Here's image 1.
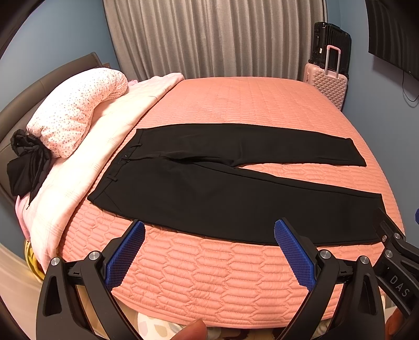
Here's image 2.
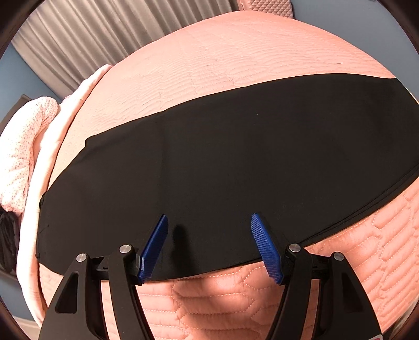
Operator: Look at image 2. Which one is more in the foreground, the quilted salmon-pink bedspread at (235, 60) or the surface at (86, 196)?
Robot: The surface at (86, 196).
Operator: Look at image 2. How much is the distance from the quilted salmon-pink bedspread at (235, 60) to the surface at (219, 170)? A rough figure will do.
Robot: Approximately 23cm.
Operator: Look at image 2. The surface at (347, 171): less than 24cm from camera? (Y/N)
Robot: Y.
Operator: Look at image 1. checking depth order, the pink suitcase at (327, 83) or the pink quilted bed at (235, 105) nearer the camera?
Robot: The pink quilted bed.
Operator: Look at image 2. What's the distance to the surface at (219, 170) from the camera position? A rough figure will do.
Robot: Approximately 15cm.
